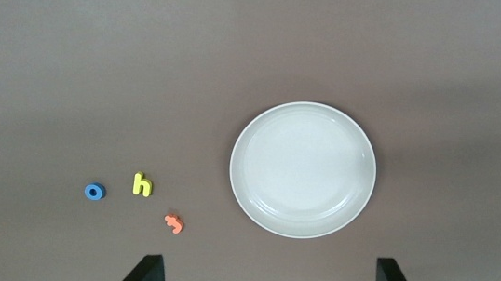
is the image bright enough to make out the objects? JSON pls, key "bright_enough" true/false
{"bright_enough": true}
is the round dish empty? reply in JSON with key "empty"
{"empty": true}
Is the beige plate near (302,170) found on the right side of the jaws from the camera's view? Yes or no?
Yes
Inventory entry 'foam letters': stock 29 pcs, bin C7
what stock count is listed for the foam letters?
29 pcs
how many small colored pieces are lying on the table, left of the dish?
three pieces
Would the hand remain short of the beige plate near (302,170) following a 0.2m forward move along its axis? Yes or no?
Yes
